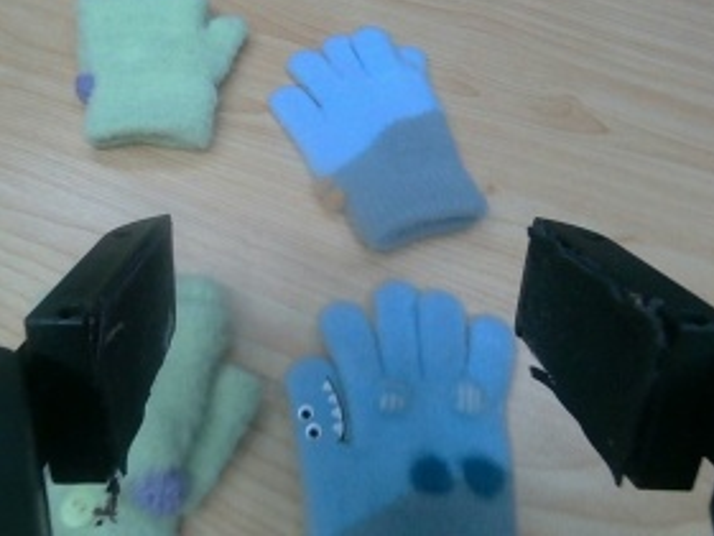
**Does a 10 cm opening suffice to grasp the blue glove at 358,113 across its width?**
yep

